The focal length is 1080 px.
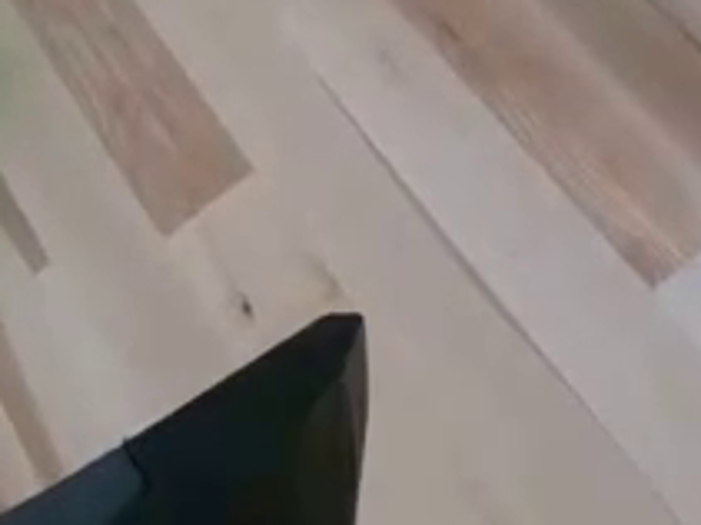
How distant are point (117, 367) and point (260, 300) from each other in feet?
0.21

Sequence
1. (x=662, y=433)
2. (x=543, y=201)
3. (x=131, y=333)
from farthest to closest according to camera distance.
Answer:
(x=131, y=333)
(x=543, y=201)
(x=662, y=433)

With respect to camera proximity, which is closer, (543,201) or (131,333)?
(543,201)

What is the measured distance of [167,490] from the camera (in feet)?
0.23

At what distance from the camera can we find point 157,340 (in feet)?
1.45

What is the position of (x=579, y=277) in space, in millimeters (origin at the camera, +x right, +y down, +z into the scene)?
(84, 6, 385)

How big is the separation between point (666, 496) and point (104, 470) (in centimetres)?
30.5

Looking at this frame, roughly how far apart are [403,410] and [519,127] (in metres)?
0.12

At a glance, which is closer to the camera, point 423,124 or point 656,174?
point 656,174

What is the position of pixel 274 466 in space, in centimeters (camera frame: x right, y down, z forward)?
(-0.5, 1.4, 7.7)

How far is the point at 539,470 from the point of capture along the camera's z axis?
0.37m

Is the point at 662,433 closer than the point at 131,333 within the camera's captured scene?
Yes

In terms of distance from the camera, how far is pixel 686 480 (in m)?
0.35

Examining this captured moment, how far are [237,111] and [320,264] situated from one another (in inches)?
3.37

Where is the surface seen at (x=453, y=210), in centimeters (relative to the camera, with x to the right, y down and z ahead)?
(4.1, -2.0, 41.3)

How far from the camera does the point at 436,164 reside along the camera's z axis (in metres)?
0.42

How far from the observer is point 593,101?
1.337 ft

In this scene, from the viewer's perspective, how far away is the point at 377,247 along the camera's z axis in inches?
16.52

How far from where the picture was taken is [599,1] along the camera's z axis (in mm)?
422

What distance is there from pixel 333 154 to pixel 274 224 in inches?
1.46

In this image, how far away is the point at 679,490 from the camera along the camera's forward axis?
13.67 inches

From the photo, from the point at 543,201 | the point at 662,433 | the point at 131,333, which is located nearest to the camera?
the point at 662,433

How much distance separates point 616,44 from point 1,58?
0.29 meters
